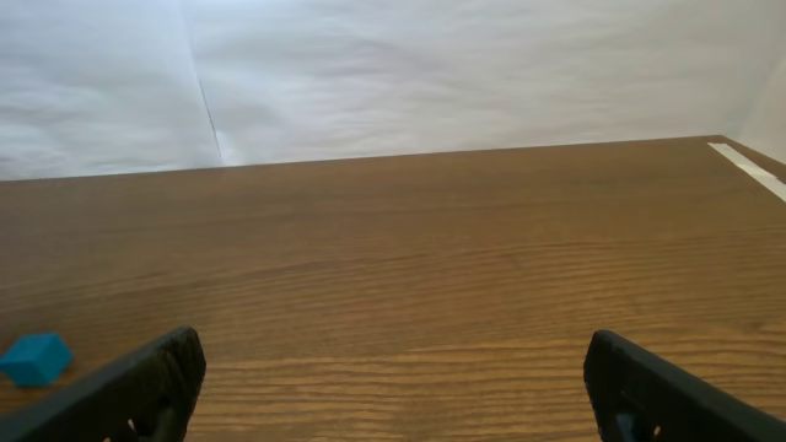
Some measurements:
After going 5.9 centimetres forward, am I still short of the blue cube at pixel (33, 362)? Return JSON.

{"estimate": true}

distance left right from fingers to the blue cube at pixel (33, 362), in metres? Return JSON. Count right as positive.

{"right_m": -0.262}

